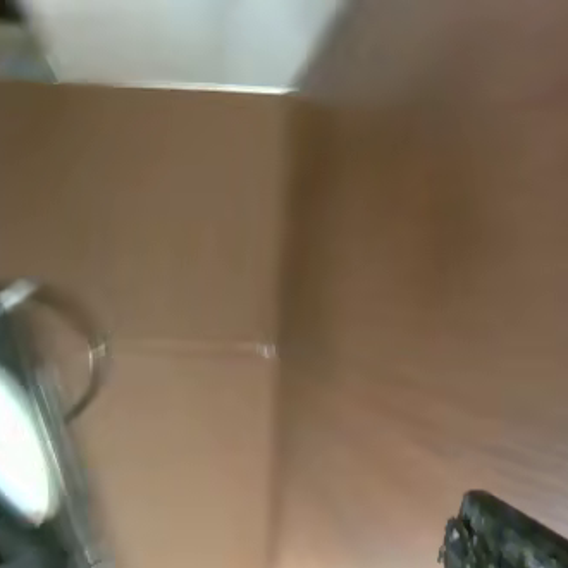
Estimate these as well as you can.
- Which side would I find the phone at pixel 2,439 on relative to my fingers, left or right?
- Going by the photo, left.
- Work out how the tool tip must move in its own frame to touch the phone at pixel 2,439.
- You'd move 2.6 inches left, 1.4 inches down and 2.5 inches forward.
